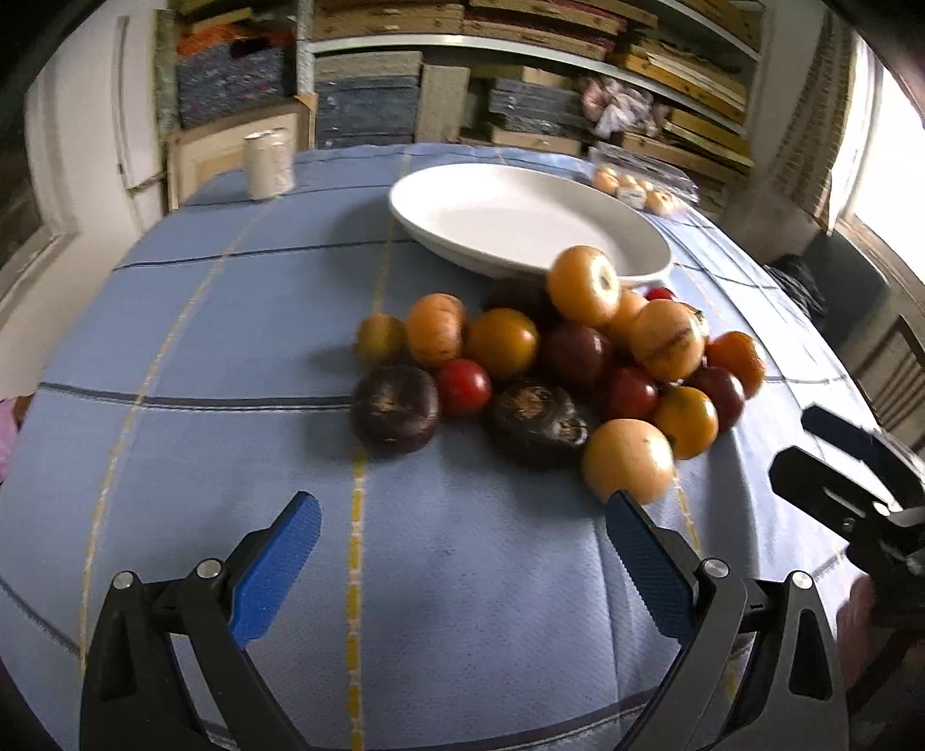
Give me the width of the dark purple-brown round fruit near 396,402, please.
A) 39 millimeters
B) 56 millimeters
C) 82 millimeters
A) 39 millimeters

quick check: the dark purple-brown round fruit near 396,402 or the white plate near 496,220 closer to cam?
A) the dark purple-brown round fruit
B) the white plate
A) the dark purple-brown round fruit

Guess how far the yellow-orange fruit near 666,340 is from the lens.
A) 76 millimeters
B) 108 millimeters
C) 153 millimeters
C) 153 millimeters

